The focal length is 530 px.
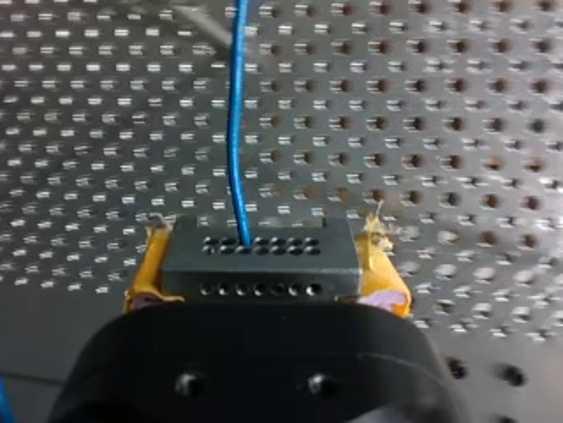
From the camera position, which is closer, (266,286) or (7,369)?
(266,286)

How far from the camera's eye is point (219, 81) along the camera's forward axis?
0.306 meters

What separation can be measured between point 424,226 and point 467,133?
54 millimetres

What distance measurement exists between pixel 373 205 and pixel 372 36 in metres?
0.092

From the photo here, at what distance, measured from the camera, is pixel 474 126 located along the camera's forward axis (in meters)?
0.284

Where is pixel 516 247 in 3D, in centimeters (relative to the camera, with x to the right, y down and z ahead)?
(12.5, 1.9, 28.8)

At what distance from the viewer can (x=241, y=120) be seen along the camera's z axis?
0.307 meters

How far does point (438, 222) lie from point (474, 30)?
3.99 inches

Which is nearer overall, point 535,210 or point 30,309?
point 535,210

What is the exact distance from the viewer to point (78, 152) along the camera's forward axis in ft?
1.080

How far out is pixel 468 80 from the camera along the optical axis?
0.925 ft

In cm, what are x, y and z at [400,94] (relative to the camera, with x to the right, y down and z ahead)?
(6.4, -6.3, 28.9)

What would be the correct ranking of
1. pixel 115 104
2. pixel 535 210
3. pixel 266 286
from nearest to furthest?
pixel 266 286
pixel 535 210
pixel 115 104

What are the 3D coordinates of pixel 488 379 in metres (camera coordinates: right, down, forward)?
(0.115, 0.093, 0.298)

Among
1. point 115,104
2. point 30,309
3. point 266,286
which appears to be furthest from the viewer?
point 30,309

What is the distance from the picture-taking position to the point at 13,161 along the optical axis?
340 mm

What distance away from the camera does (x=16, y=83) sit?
33.1 centimetres

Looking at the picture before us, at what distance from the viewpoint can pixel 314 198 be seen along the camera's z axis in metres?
0.305

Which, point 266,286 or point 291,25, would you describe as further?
point 291,25

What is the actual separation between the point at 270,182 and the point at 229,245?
0.636 ft

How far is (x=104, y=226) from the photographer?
0.333m

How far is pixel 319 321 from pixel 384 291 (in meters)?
0.036

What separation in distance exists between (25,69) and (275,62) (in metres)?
0.161
